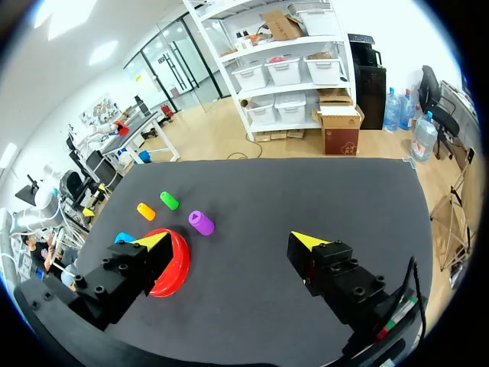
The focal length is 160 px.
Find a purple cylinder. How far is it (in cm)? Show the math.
Position in the image: (197, 218)
Endpoints: (191, 213), (212, 233)
Size in pixels = sqrt((212 - 191)^2 + (233 - 213)^2) = 29 px
True size ≈ 6.0 cm
Depth = focal length * true size / size in pixels = 160 * 6.0 / 29 = 33.1 cm
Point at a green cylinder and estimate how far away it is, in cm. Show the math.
Position in the image: (170, 202)
Endpoints: (161, 192), (176, 208)
Size in pixels = sqrt((176 - 161)^2 + (208 - 192)^2) = 22 px
True size ≈ 5.9 cm
Depth = focal length * true size / size in pixels = 160 * 5.9 / 22 = 42.9 cm
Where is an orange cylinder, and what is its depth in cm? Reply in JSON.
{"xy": [145, 210], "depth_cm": 41.2}
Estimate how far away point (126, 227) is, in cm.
45.2
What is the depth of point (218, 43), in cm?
139.8
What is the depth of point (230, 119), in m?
2.531
